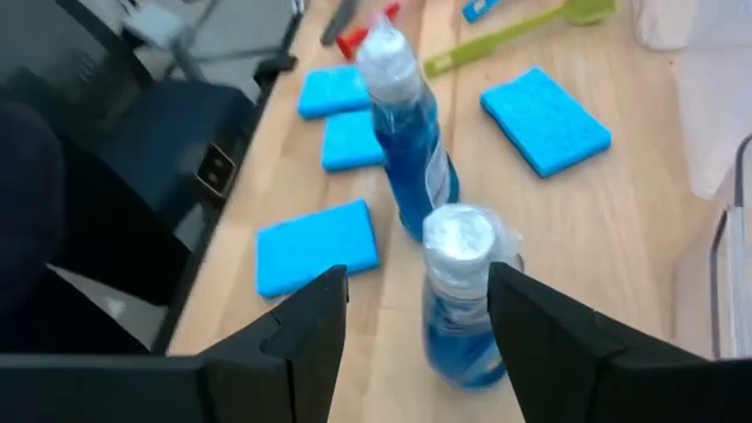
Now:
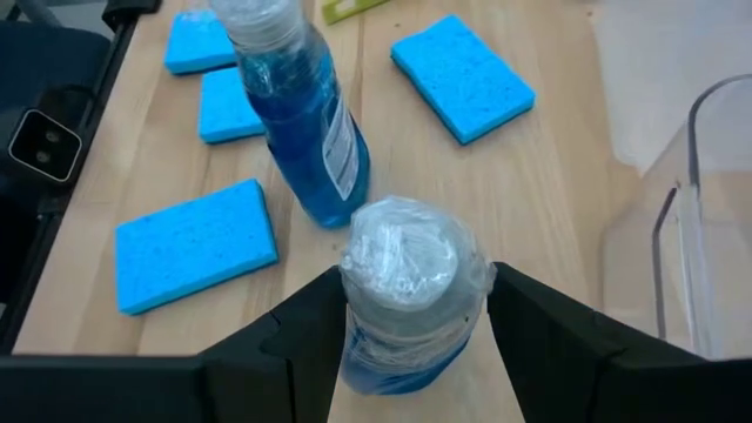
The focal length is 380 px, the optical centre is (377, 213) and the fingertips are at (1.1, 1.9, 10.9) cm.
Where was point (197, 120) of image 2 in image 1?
[321, 153]
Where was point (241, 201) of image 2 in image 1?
[352, 216]
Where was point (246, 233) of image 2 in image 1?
[354, 241]
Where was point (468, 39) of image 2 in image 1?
[550, 87]
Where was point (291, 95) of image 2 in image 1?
[407, 133]
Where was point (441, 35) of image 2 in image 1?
[526, 85]
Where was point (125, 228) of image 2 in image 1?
[263, 231]
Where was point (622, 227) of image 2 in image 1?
[693, 255]
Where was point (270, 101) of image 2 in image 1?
[393, 137]
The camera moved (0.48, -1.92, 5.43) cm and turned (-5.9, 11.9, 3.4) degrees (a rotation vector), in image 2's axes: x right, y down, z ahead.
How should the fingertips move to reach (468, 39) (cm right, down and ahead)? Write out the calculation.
Same point in image 1: (550, 87)
Lens distortion: small, but there's too little parallax to triangulate reliably
Estimated depth ≈ 29.6 cm
Right of the camera = (x − centre x) × depth / focal length = (468 − 377) × 29.6 / 380 = 7.1 cm
Down from the camera = (y − centre y) × depth / focal length = (39 − 213) × 29.6 / 380 = -13.6 cm
Offset = (right, down, depth) − fingertips = (7.1, -13.6, 29.6) − (1.1, 1.9, 10.9) = (6.0, -15.5, 18.7) cm
Would the fingertips close on that exact spot? no
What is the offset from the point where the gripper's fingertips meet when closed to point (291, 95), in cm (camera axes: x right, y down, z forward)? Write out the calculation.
Same point in image 1: (407, 133)
Lens distortion: small
Corrected for the turn = (407, 133) rotated by (5.9, -11.9, -3.4) degrees = (321, 91)
Disparity in x = 321 − 291 = 30 px
Pixels from centre = 321 − 377 = -56 px
Depth = (focal length × move right − pixels from centre × move ahead) / disparity = (380 × 0.48 − (-56) × 5.43) / 30 = (182.4 − (-304.08)) / 30 = 486.48 / 30 = 16.2 cm
Right of the camera = (x − centre x) × depth / focal length = (291 − 377) × 16.2 / 380 = -3.7 cm
Down from the camera = (y − centre y) × depth / focal length = (95 − 213) × 16.2 / 380 = -5.0 cm
Offset = (right, down, depth) − fingertips = (-3.7, -5.0, 16.2) − (1.1, 1.9, 10.9) = (-4.8, -6.9, 5.3) cm
Would the fingertips close on that exact spot? no
